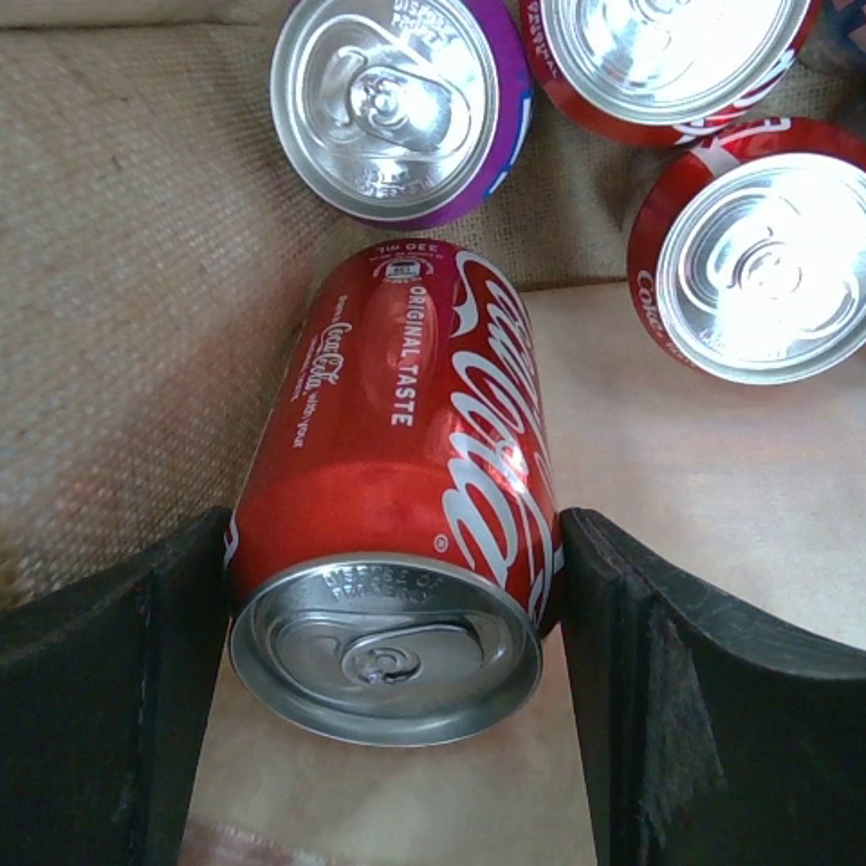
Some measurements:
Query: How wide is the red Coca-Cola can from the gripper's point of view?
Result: 0.056m
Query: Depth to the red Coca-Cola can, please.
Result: 0.115m
